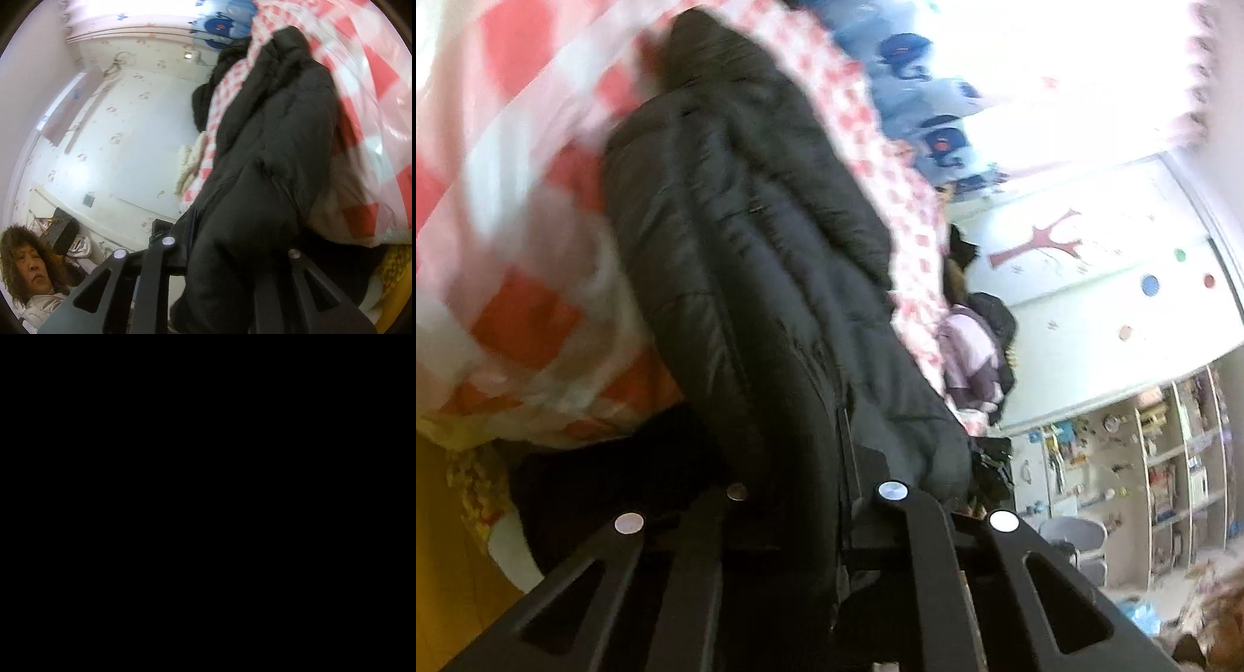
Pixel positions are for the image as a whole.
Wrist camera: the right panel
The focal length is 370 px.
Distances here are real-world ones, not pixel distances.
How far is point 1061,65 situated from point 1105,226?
1.056 metres

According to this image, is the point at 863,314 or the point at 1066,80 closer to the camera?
the point at 863,314

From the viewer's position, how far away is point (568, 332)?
0.552 ft

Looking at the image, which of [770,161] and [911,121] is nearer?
[770,161]

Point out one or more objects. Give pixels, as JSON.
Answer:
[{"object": "black coat", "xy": [766, 274]}]

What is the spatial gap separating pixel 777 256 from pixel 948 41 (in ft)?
4.380

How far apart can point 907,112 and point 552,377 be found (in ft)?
5.167

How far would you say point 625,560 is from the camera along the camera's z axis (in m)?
0.052

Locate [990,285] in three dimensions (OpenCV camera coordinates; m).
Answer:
(0.933, -0.284, 1.965)

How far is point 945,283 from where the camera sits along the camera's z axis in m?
1.484

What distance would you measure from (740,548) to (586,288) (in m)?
0.172

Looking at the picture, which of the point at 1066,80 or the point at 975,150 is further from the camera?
the point at 975,150

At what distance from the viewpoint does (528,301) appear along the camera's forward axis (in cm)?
14.2

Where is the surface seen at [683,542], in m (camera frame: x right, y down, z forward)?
(-0.029, 0.042, 0.060)

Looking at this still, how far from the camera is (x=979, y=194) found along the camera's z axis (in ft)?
5.951

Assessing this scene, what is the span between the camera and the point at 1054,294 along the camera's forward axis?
1.772 metres

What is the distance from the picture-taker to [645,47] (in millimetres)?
267

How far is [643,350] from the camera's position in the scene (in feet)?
0.710
